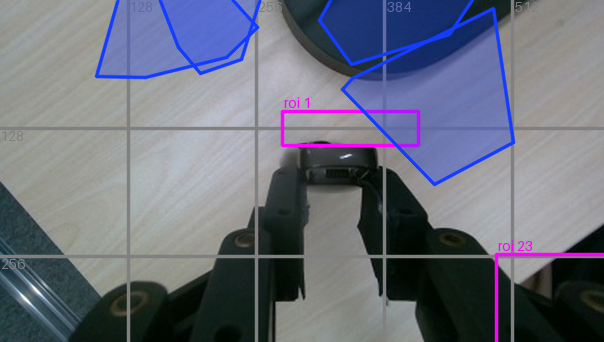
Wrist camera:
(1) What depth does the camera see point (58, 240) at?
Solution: 23.9 cm
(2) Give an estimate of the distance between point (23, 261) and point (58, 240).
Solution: 64.8 cm
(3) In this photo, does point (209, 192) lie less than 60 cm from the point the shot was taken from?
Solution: yes
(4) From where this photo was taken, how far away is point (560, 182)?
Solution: 24.4 cm
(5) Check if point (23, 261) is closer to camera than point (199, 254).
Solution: no
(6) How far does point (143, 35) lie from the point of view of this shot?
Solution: 22.5 cm
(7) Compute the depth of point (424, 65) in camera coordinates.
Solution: 20.6 cm
